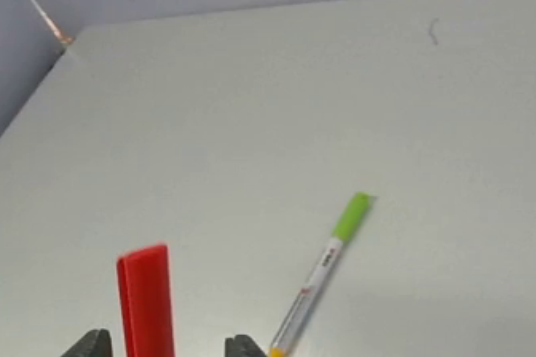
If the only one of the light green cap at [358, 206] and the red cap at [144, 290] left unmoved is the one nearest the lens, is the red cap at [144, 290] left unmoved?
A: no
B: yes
B
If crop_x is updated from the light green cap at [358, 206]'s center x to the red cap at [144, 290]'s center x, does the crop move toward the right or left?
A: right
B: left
B
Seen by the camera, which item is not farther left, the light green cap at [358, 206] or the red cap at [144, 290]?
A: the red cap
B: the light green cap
B
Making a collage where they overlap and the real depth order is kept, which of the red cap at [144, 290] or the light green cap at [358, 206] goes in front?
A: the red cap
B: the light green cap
A
